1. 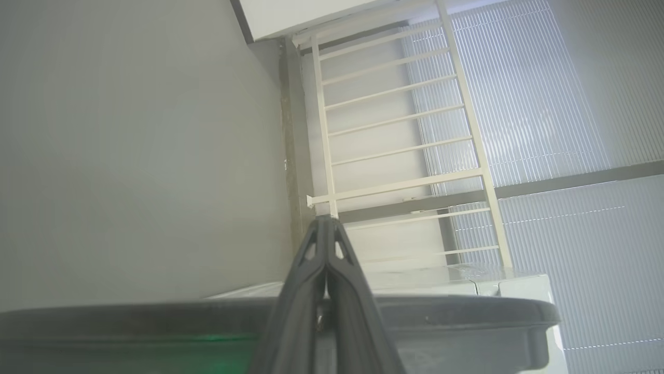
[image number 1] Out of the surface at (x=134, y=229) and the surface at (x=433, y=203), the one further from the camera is the surface at (x=433, y=203).
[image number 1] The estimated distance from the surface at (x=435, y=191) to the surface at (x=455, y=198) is 8.9 centimeters.
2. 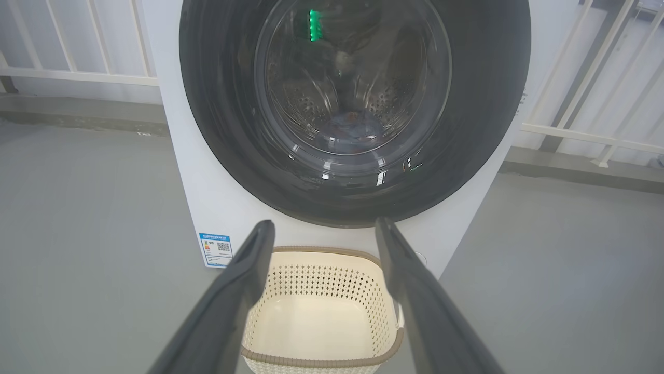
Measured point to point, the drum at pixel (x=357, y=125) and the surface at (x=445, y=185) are 17.7 centimeters apart.
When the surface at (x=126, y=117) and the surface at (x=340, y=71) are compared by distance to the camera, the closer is the surface at (x=340, y=71).
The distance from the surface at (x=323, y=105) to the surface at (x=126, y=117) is 103.6 centimeters.
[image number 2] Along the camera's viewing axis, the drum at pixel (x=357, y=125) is 43.4 centimeters out.
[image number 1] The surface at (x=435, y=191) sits 115.0 centimeters from the camera.
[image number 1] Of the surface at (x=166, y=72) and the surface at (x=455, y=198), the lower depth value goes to the surface at (x=166, y=72).
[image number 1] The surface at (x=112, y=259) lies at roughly 46.9 centimeters from the camera.
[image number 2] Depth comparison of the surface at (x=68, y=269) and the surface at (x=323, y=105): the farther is the surface at (x=68, y=269).
